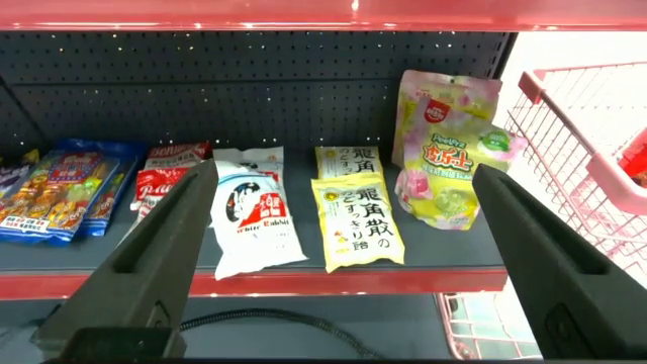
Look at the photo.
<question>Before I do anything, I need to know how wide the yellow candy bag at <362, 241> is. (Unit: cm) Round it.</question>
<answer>12 centimetres</answer>
